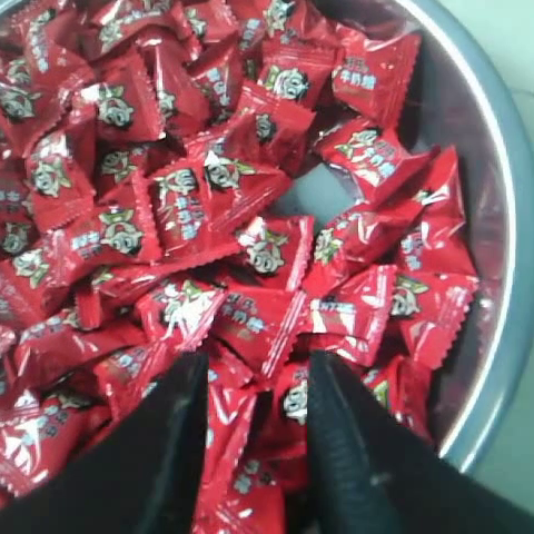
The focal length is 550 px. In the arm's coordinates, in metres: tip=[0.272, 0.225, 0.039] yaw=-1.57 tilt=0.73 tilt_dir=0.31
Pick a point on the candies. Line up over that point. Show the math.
Candies: pixel (186, 213)
Going straight down, the gripper lands at: (286, 398)
Offset right in the image: about -0.033 m
Offset up in the image: about 0.058 m
Image right, in the arm's axes = (cos(yaw), sin(yaw)) = (cos(-1.57), sin(-1.57)) = (0.001, -1.000)
Image up, in the arm's axes = (-sin(yaw), cos(yaw)) = (1.000, 0.001)
Move = offset right * image right + offset up * image up = -0.033 * (0.001, -1.000) + 0.058 * (1.000, 0.001) = (0.058, 0.033) m
Goal = tip + move = (0.272, 0.225) + (0.058, 0.033) = (0.330, 0.258) m
Distance to move = sqrt(0.058^2 + 0.033^2) = 0.067 m
Lined up already (within 0.02 m)? 0.067 >= 0.02, so no
